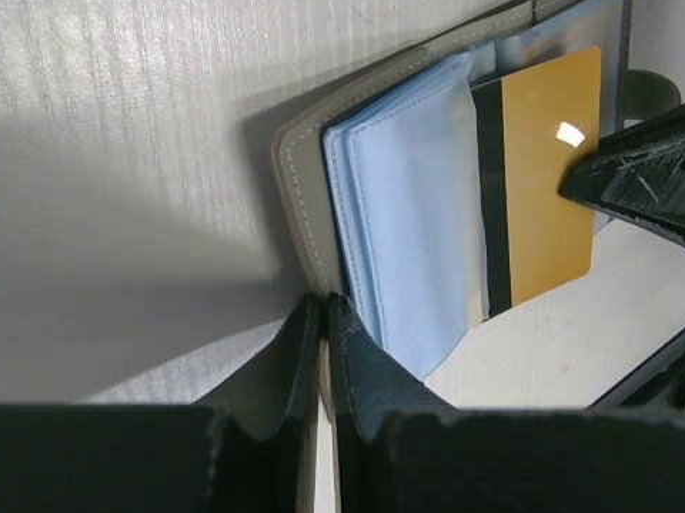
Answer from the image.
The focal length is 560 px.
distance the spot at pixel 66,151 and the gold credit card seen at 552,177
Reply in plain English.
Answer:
It's about 0.147 m.
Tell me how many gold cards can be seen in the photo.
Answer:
There is one gold card.
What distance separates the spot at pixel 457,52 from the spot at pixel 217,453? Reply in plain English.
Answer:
I'd say 0.142 m.
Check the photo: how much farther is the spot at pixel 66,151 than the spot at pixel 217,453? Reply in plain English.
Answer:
By about 0.068 m.
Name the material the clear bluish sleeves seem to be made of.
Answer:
Thin, flexible plastic
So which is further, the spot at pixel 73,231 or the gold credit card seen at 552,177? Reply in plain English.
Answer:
Looks like the gold credit card seen at 552,177.
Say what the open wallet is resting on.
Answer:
The wallet is resting on a pale, wood-grained surface.
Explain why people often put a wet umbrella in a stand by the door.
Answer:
It lets the water drip in one place so the floor stays dry.
